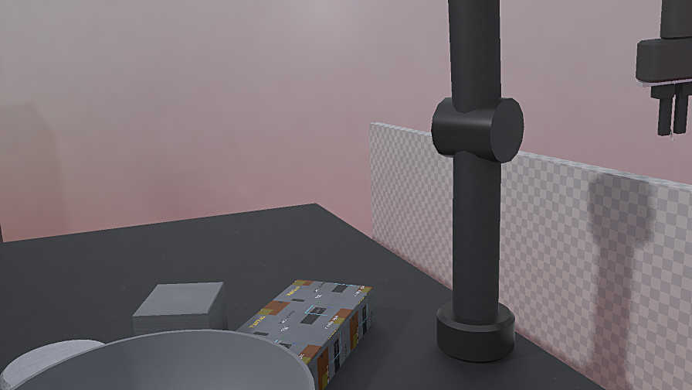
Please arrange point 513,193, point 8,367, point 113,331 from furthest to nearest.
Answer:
point 513,193
point 113,331
point 8,367

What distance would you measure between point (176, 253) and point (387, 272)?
312 millimetres

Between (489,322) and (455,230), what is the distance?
83mm

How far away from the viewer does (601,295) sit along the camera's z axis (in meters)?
0.63

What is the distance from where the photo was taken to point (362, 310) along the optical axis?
572 mm

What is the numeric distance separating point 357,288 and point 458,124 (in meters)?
0.20

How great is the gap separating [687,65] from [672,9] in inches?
3.03

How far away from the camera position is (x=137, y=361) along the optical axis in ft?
1.38

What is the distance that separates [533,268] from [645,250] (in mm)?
174

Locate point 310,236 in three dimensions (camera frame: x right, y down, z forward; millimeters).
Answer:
(-53, 63, 911)

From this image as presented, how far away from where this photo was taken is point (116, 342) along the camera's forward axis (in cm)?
41.4

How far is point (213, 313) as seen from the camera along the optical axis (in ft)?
1.64

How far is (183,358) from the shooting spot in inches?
16.81

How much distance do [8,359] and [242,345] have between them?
28.3cm

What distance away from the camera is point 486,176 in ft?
1.62

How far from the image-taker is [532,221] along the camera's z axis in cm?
71.8

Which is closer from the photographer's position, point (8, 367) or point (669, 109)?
point (8, 367)

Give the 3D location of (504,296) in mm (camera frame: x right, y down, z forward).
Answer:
(209, 133, 790)

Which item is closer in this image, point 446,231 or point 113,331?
point 113,331

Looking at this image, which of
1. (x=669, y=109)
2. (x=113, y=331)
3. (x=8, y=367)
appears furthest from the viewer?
(x=669, y=109)

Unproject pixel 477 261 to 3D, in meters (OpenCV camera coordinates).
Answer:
(0.112, 0.057, 0.510)

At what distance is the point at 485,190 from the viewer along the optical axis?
496mm

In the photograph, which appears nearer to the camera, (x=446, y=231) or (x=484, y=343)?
(x=484, y=343)
